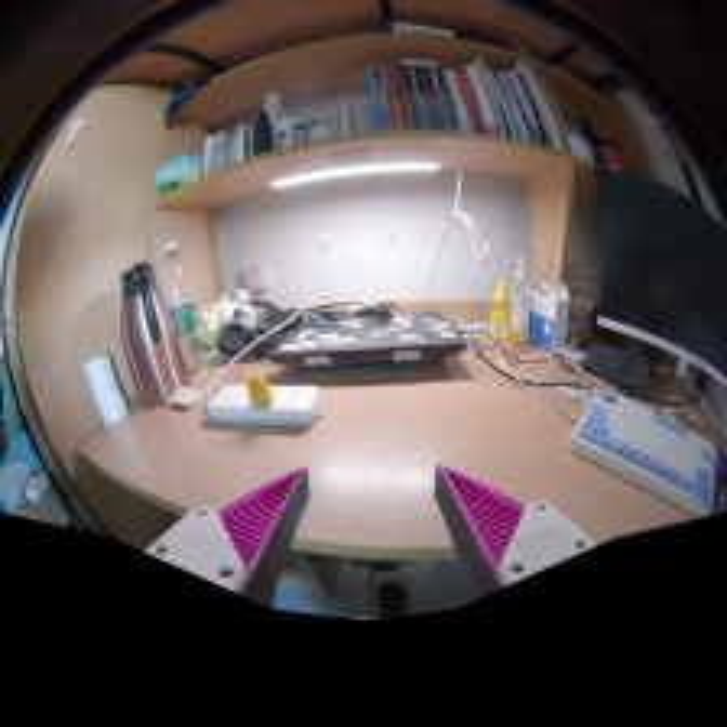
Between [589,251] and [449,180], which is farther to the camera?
[449,180]

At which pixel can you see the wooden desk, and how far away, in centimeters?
(391, 439), 34.6 centimeters

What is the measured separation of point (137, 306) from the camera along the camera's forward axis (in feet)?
1.302

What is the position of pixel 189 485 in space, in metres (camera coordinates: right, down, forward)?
(-0.210, 0.148, 0.271)

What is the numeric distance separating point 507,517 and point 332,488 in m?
0.220

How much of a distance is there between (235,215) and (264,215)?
123 mm

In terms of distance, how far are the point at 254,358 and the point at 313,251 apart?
44.1cm

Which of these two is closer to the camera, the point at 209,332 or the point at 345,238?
the point at 209,332

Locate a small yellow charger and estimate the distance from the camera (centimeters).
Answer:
(261,391), 37.1 centimeters

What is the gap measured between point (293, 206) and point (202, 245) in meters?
0.326

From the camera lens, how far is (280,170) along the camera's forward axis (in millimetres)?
526

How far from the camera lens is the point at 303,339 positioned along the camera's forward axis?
558 mm

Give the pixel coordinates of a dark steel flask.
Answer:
(144, 332)

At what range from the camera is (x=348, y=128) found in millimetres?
411

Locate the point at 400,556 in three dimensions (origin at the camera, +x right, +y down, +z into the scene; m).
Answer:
(0.032, 0.171, 0.206)

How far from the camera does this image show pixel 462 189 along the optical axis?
2.452ft

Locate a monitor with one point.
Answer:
(650, 277)

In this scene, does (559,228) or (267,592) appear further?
(559,228)

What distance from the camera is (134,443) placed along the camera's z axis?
1.115ft

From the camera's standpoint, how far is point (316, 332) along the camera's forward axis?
1.959 feet

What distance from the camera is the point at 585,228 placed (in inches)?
22.99
